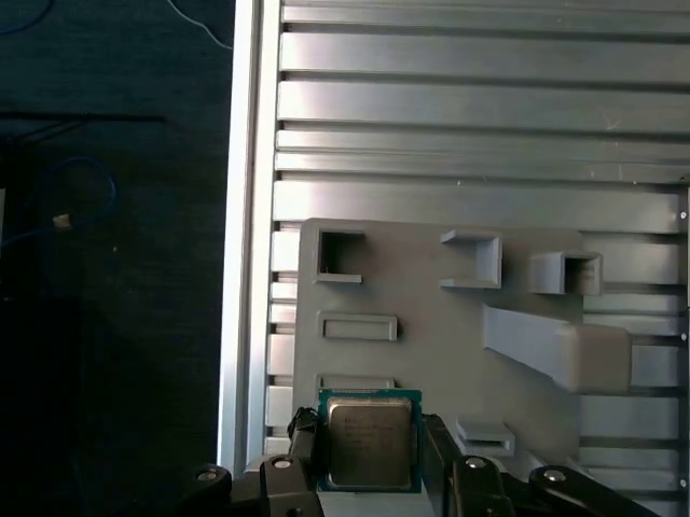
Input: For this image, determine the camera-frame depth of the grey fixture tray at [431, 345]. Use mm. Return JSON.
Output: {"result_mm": 323}
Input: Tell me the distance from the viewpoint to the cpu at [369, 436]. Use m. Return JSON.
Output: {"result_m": 0.144}
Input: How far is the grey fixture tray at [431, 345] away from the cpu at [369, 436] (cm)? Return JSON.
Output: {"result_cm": 18.9}
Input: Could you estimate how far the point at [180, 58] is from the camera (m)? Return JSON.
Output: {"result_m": 1.213}
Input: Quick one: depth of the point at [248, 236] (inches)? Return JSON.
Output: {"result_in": 13.3}
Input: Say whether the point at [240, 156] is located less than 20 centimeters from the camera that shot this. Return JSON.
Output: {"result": false}
